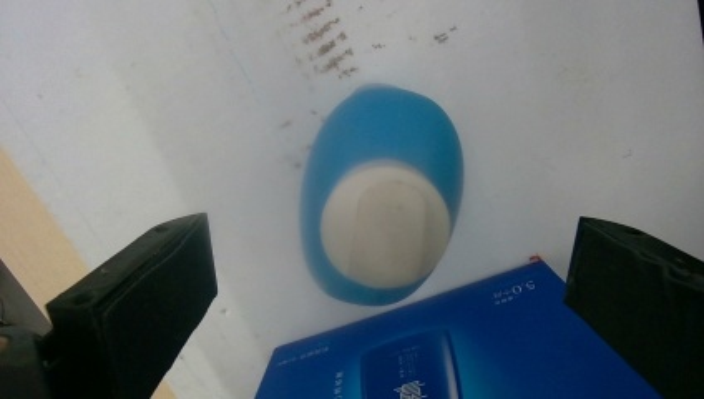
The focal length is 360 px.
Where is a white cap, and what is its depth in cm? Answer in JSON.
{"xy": [384, 223], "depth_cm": 8.3}
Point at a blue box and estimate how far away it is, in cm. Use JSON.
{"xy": [487, 341], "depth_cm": 23.6}
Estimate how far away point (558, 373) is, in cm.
19.5
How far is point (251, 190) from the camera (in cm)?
28.6
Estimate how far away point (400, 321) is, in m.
0.291
